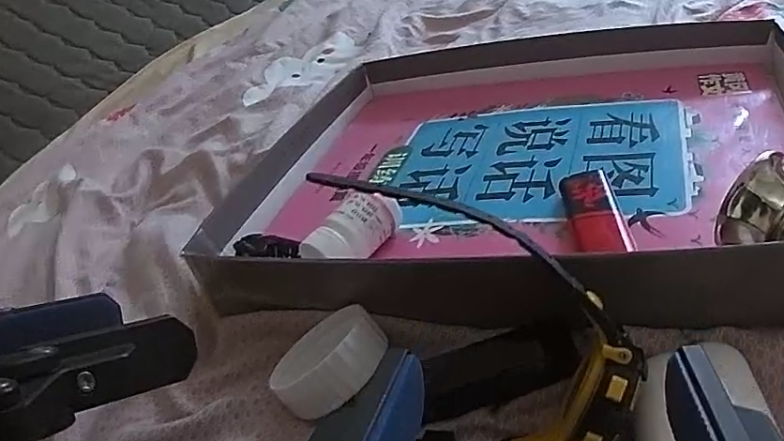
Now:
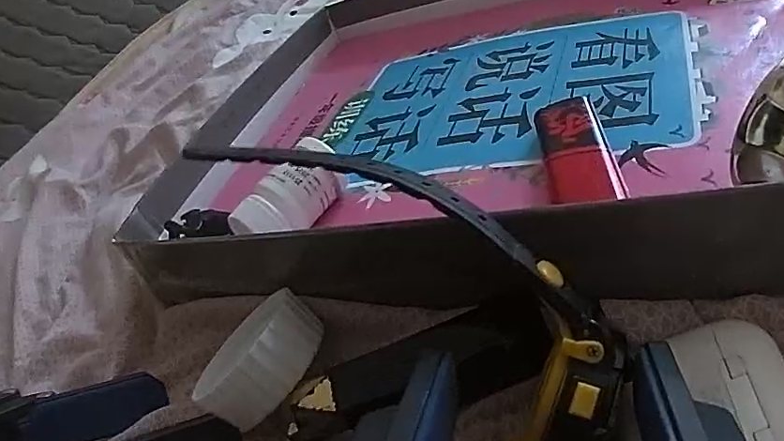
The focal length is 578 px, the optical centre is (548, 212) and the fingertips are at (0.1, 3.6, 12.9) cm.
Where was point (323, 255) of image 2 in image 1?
[384, 280]
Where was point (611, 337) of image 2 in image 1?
[634, 347]
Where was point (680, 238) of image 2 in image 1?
[675, 283]
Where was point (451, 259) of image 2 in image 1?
[500, 290]
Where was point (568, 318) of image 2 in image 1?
[607, 332]
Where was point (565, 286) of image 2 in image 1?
[604, 310]
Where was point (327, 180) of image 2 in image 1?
[386, 221]
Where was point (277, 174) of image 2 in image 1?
[345, 211]
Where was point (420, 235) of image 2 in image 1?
[472, 269]
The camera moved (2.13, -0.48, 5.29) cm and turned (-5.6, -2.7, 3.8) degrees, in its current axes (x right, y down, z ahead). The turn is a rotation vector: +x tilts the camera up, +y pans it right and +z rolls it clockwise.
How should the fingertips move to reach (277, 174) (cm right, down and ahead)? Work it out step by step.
Match in image 1: (345, 211)
Lens distortion: too large to triangulate
Depth by eye ≈ 19.9 cm
Right of the camera ≈ -10.2 cm
Down from the camera ≈ -1.4 cm
Offset = (right, down, depth) - fingertips = (-10.2, -1.4, 19.9) - (0.1, 3.6, 12.9) = (-10.3, -5.0, 7.0) cm
Would closing now pinch that exact spot? no
